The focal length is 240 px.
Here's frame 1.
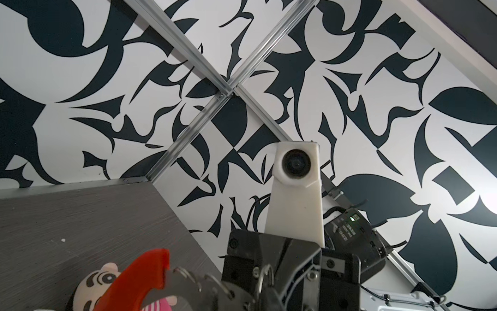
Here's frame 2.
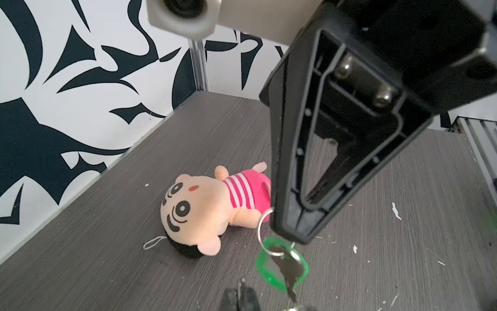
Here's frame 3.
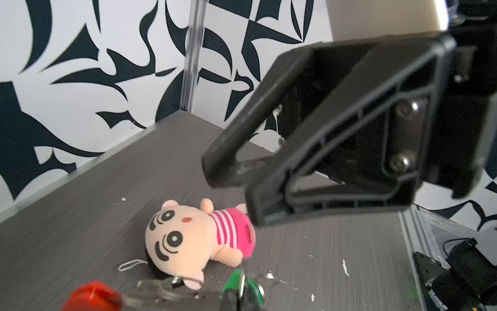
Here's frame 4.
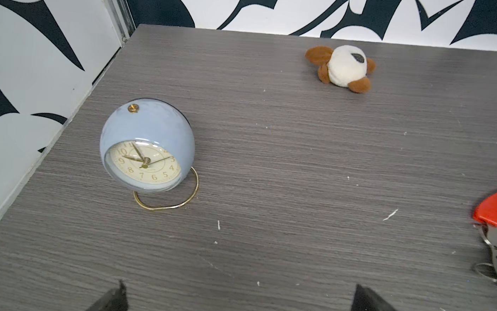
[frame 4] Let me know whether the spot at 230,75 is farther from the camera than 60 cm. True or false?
False.
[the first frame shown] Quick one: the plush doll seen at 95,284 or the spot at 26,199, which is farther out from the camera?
The spot at 26,199.
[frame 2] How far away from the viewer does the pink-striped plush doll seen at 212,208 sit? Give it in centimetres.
About 32.1 cm.
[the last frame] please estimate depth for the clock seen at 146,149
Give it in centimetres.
About 20.8 cm.
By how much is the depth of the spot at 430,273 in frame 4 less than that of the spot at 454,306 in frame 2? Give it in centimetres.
7.4 cm.
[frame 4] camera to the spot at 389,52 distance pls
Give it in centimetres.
About 44.9 cm.
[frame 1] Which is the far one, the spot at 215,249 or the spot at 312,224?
The spot at 215,249.
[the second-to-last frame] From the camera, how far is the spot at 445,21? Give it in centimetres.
About 10.0 cm.
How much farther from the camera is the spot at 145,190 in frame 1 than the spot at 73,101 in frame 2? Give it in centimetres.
32.1 cm.
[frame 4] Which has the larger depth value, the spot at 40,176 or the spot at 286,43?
The spot at 286,43.
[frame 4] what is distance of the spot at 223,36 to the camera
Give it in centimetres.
About 47.4 cm.
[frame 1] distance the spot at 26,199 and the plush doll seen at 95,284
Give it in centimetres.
About 23.7 cm.
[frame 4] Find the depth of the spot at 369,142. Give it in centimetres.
About 32.5 cm.
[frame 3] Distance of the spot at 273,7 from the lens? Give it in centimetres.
About 64.9 cm.
